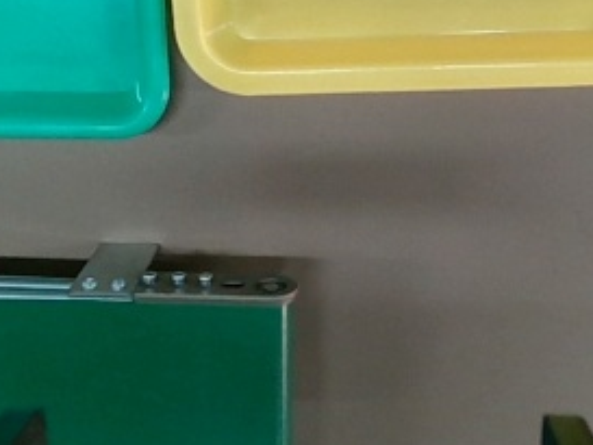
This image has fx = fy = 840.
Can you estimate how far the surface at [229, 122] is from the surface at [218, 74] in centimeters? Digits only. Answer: 4.2
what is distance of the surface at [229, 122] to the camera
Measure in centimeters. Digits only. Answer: 47.0
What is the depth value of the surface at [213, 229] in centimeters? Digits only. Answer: 49.4
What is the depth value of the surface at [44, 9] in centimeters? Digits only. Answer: 45.5
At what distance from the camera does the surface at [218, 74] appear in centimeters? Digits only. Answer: 43.4
